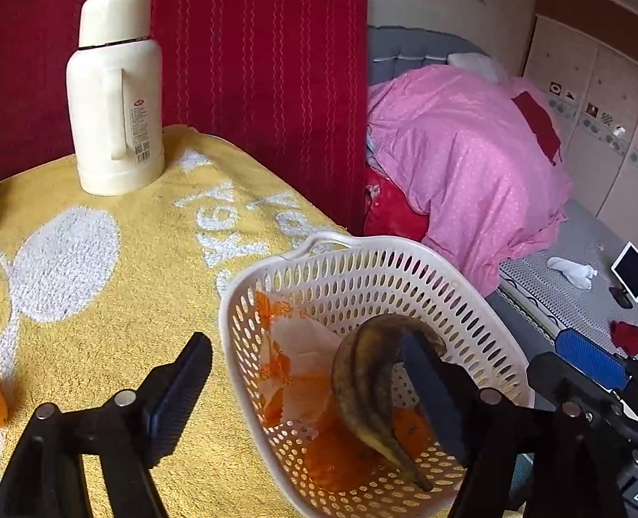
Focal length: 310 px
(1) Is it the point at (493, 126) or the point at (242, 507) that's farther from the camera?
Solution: The point at (493, 126), by depth.
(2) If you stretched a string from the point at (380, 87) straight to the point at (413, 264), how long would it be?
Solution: roughly 131.2 centimeters
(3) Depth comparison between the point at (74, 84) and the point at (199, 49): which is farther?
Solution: That's the point at (199, 49).
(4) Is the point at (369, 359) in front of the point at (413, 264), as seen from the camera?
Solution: yes
